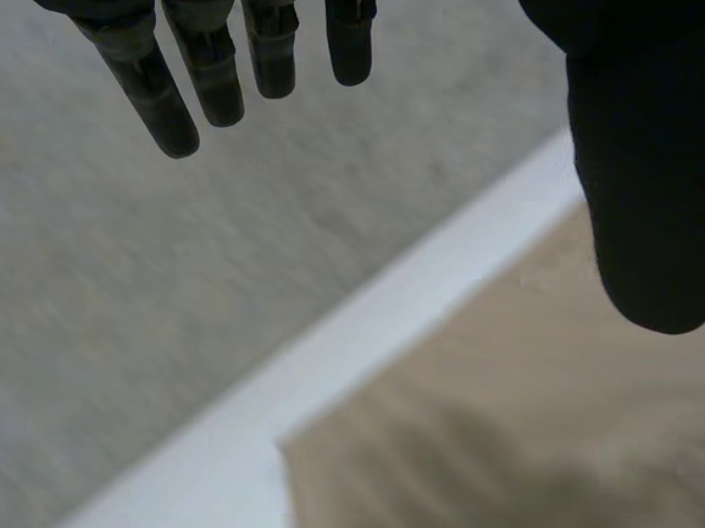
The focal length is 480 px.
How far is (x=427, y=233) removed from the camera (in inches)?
28.31

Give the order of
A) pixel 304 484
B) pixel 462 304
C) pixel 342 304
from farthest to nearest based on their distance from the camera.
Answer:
pixel 342 304 → pixel 462 304 → pixel 304 484

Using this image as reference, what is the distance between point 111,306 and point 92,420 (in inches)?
5.59

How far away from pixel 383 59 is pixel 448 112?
0.410 ft

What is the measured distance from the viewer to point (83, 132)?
56.5 centimetres

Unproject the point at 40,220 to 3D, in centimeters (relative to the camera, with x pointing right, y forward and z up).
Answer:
(-35.9, 55.8, 5.1)

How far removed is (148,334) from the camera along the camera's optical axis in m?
0.604

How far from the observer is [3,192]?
54.5 cm

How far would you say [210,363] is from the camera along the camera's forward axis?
63.1cm

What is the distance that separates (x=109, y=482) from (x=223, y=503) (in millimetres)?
231

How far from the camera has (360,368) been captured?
1.731ft

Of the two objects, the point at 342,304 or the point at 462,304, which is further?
the point at 342,304

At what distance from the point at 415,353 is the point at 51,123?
486 millimetres

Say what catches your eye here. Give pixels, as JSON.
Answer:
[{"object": "cloth", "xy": [523, 431]}]

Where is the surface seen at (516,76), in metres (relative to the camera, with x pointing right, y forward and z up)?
(0.262, 0.754, 0.300)

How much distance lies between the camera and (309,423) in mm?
490

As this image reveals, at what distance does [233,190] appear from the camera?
62.5cm

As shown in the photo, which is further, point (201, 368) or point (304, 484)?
point (201, 368)
